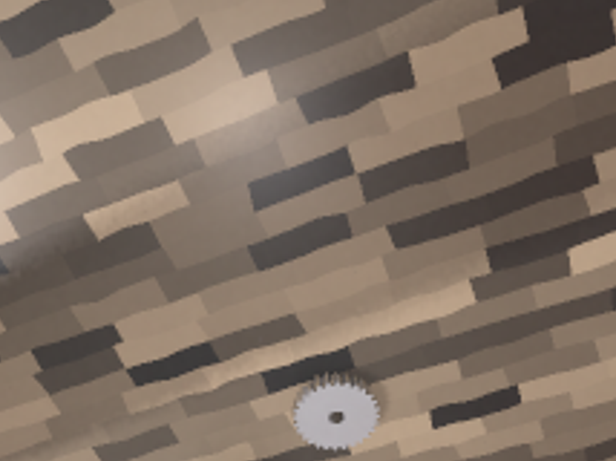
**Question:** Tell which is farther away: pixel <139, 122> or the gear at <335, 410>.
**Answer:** I'd go with the gear at <335, 410>.

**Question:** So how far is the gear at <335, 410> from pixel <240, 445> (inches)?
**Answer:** About 2.3 inches.

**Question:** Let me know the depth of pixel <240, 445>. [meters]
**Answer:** Maybe 0.332 meters.

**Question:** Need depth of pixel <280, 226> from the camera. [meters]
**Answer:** 0.281 meters.

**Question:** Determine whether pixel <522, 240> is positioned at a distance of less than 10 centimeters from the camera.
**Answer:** No

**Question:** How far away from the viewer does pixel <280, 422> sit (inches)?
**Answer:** It's 12.9 inches away.

